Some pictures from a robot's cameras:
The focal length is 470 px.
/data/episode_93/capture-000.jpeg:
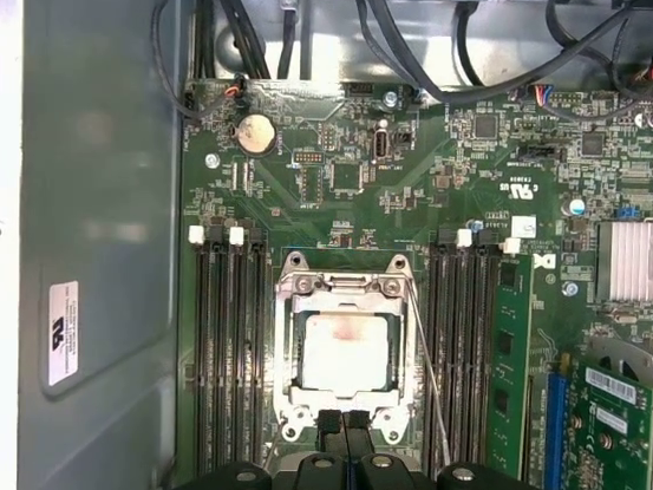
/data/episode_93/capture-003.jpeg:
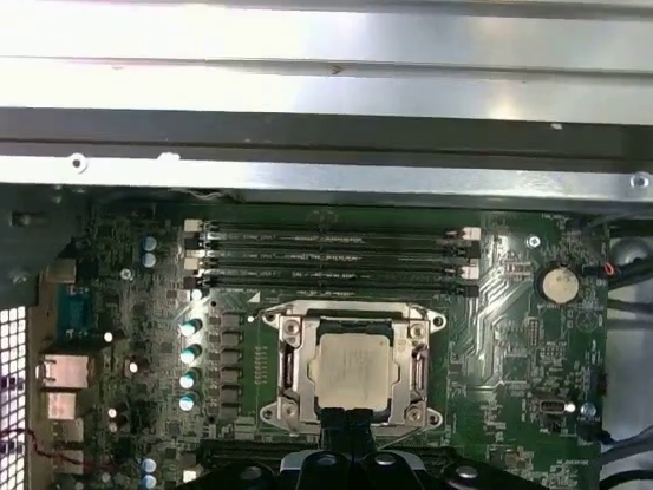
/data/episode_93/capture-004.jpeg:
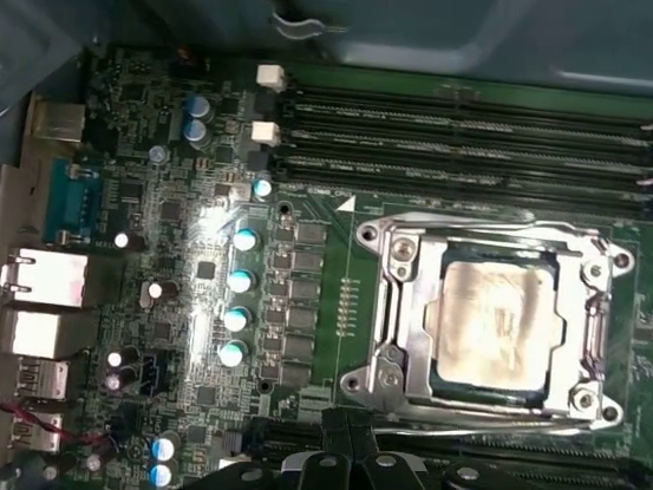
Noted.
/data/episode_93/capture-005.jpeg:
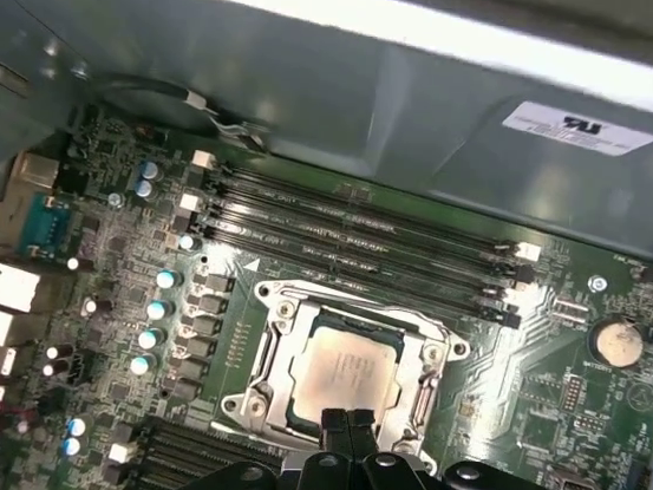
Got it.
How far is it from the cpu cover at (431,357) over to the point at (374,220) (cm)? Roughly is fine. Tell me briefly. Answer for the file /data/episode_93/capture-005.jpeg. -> Roughly 7 cm.
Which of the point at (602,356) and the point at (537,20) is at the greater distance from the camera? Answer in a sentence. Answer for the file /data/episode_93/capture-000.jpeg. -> The more distant is the point at (537,20).
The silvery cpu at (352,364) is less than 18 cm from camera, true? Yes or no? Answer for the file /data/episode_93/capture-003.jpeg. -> no
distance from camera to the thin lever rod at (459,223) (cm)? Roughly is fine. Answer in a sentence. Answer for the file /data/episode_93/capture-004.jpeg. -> It's about 17 cm away.
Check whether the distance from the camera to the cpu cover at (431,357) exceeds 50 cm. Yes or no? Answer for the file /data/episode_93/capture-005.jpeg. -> no
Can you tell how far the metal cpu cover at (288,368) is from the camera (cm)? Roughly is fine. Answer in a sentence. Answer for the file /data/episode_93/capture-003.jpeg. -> It's 26 cm away.
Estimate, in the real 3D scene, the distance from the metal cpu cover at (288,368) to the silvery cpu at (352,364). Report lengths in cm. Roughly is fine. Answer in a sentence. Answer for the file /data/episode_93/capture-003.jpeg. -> I get 4 cm.
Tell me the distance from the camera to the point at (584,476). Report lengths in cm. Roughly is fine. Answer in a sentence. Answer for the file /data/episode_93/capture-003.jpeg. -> It's about 27 cm away.
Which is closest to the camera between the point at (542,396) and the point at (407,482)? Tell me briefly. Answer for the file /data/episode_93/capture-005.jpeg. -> Looks like the point at (407,482).
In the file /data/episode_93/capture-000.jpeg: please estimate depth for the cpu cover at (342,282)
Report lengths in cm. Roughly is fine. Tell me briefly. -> Maybe 25 cm.
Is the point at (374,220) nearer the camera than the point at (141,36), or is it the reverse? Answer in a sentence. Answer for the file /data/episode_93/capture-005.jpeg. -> That would be the point at (141,36).
